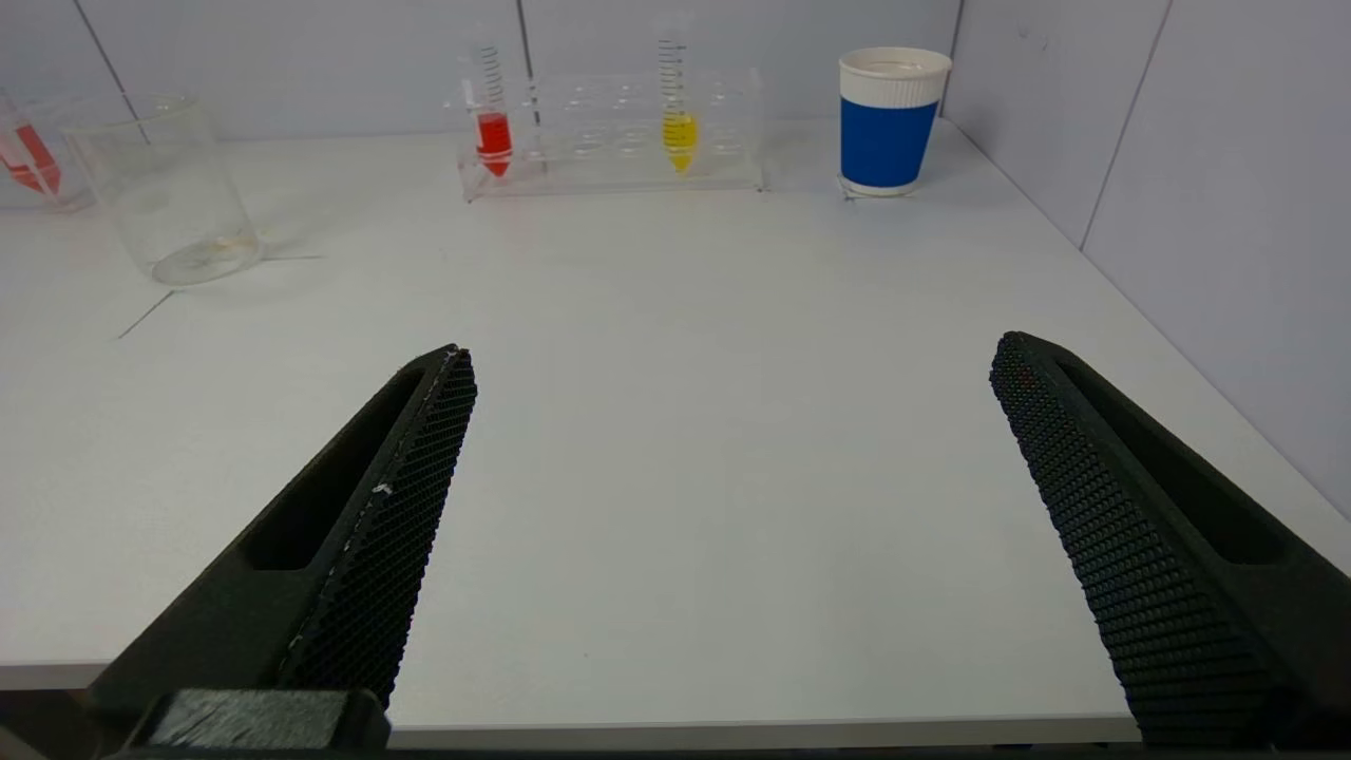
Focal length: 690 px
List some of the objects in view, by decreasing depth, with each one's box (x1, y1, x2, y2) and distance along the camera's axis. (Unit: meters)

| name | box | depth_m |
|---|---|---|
| clear test tube rack | [457, 70, 765, 202] | 0.646 |
| tube with red liquid | [475, 43, 513, 177] | 0.531 |
| tube with yellow liquid | [658, 19, 699, 175] | 0.519 |
| blue paper cup | [839, 48, 952, 196] | 0.468 |
| clear plastic cup | [61, 93, 262, 286] | 0.405 |

